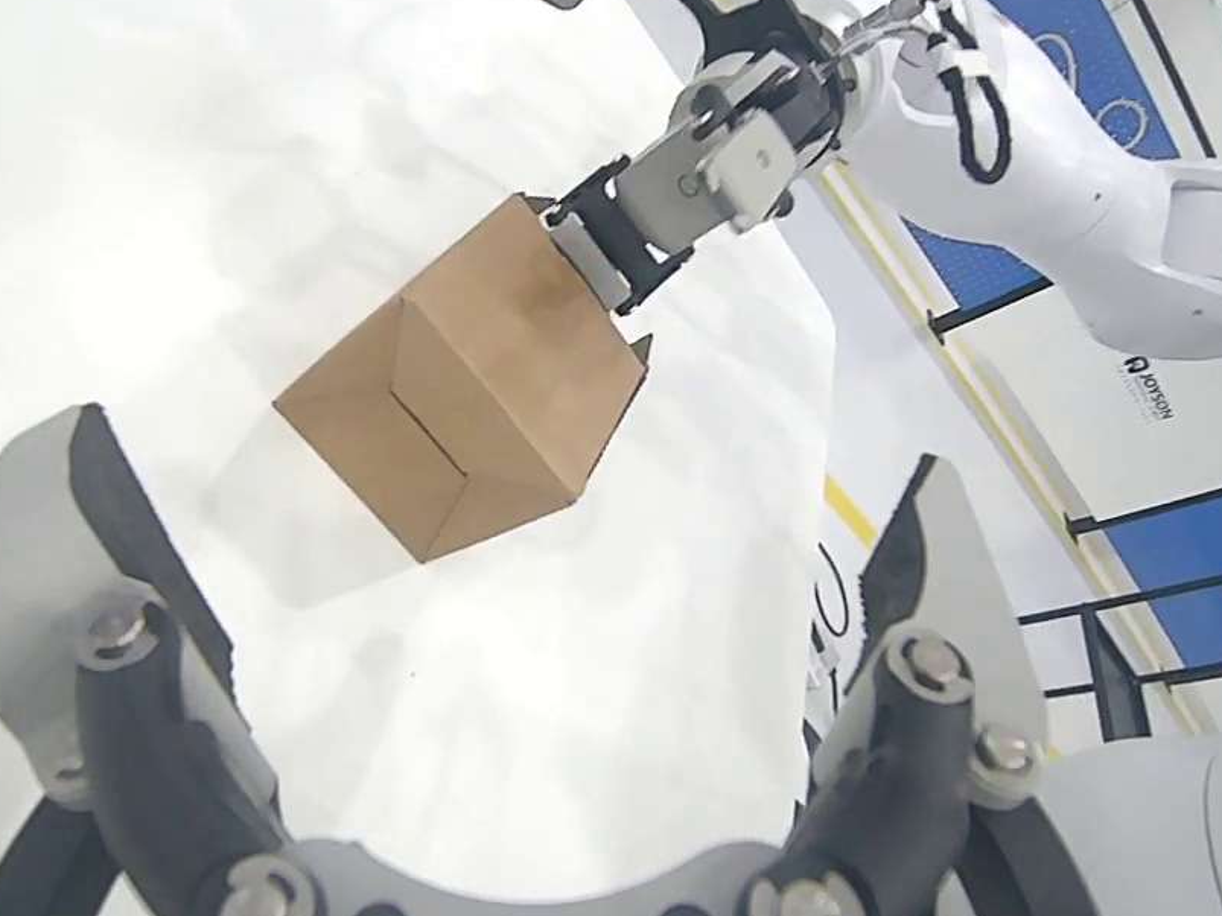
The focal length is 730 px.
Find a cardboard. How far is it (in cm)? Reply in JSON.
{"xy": [467, 413], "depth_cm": 22.0}
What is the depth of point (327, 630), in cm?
23.7
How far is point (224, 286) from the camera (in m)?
0.25
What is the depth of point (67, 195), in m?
0.22
